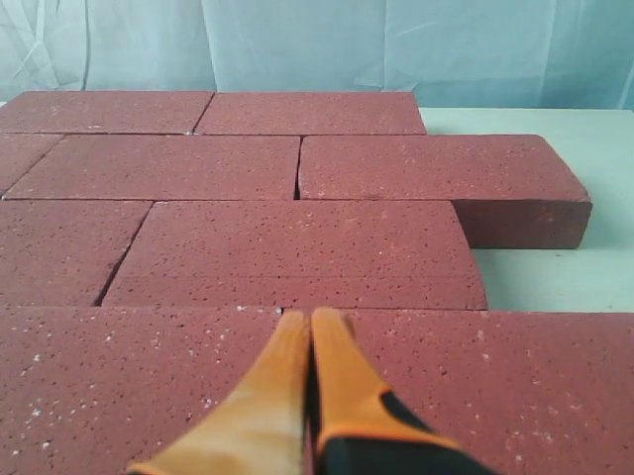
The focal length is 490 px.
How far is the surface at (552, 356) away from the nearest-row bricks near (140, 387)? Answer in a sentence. The surface at (552, 356) and the nearest-row bricks near (140, 387) are 21.7cm apart.
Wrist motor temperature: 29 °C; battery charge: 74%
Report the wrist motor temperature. 29 °C
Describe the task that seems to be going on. The robot seems to be laying red bricks in staggered rows on a flat surface.
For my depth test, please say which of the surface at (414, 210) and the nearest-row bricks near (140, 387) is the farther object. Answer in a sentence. In this photo, of the surface at (414, 210) and the nearest-row bricks near (140, 387), the more distant one is the surface at (414, 210).
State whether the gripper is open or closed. Closed
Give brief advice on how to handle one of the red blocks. Grip firmly and lower it gently
